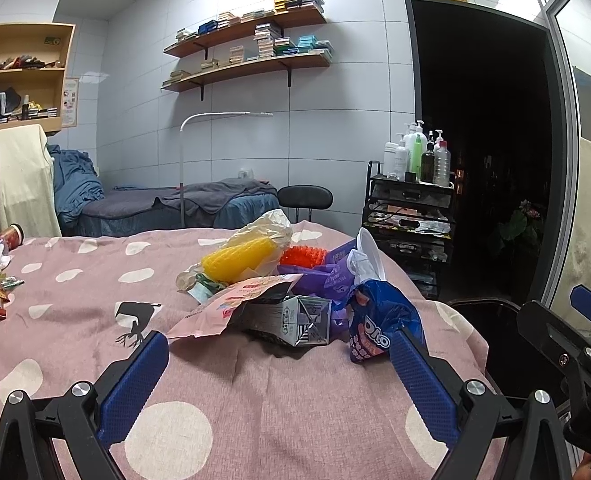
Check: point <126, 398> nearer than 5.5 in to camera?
Yep.
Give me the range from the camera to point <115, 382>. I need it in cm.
Close to 6 cm.
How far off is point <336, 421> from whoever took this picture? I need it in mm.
Roughly 146 mm.
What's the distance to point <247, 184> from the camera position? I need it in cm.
Maybe 139 cm.
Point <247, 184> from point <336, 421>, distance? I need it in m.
Looks like 1.33 m.
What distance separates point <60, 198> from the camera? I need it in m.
Looks like 1.42 m.
